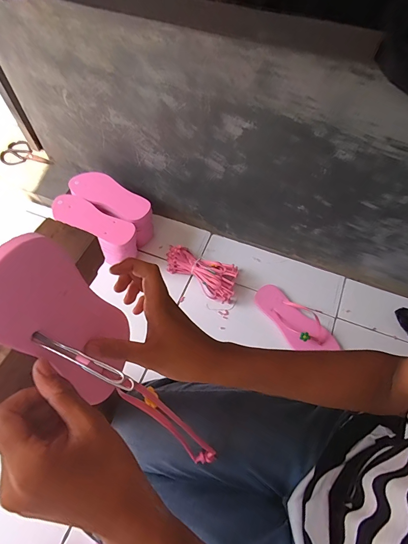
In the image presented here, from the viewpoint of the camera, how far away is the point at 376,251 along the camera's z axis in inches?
29.87

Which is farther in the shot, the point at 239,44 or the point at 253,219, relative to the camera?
the point at 253,219

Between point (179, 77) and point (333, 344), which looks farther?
point (333, 344)

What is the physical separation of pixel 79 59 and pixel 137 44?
0.157 meters

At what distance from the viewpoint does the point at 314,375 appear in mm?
366

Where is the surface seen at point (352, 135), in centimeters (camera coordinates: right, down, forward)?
(26.0, -23.8, 56.6)

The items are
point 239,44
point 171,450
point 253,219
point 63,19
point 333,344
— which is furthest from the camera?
point 253,219

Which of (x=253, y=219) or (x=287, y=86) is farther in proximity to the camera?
(x=253, y=219)

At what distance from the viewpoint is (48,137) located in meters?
0.909

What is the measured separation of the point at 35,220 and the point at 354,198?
0.904 m

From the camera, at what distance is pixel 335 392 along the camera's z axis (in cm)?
37.4

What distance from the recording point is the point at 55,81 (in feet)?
2.412

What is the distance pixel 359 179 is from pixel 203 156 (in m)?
0.338

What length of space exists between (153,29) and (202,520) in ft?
2.467

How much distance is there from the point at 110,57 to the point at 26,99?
32.7 cm

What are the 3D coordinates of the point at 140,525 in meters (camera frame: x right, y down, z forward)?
(-0.045, 0.181, 0.231)

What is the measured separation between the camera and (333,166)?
0.632 meters

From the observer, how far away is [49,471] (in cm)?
20.6

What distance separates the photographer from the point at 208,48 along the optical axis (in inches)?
21.49

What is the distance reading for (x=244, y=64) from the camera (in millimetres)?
546

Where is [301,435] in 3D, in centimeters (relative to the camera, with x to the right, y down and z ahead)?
(13.1, 21.9, 43.5)

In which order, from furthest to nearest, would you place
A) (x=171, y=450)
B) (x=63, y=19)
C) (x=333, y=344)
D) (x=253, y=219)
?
(x=253, y=219) > (x=333, y=344) > (x=63, y=19) > (x=171, y=450)

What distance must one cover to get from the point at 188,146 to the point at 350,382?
1.937 feet
